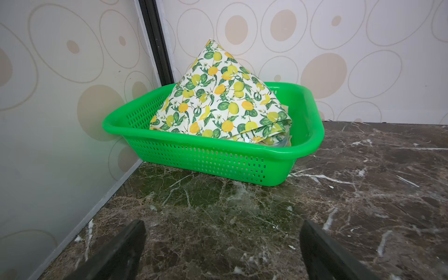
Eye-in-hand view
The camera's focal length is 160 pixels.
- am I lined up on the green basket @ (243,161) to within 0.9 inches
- No.
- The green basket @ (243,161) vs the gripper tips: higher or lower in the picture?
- Higher.
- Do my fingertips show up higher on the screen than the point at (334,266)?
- Yes.
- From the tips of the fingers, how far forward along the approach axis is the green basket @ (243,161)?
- 12.5 centimeters.
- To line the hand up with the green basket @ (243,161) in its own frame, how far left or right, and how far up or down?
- 3.2 centimeters right, 3.8 centimeters down.
